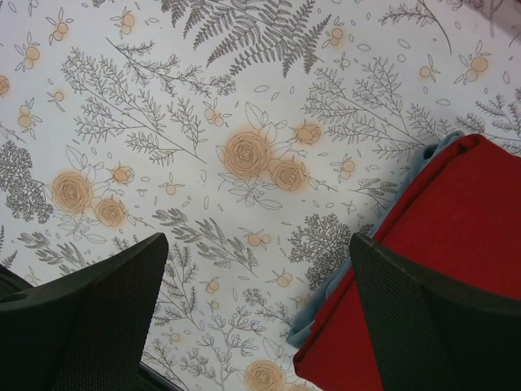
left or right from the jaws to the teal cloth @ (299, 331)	Right
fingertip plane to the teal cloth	0.017 m
